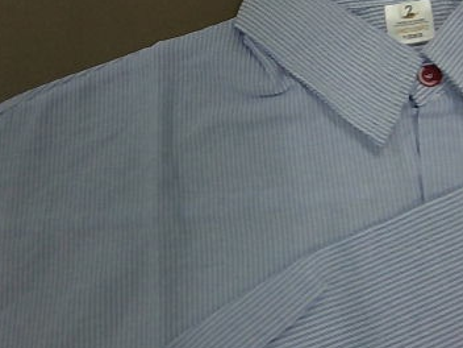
Q: The label located at [409, 24] less wide than 2 inches? Yes or no?
A: yes
Q: Need depth of the label located at [409, 24] from the camera.
A: roughly 13.3 inches
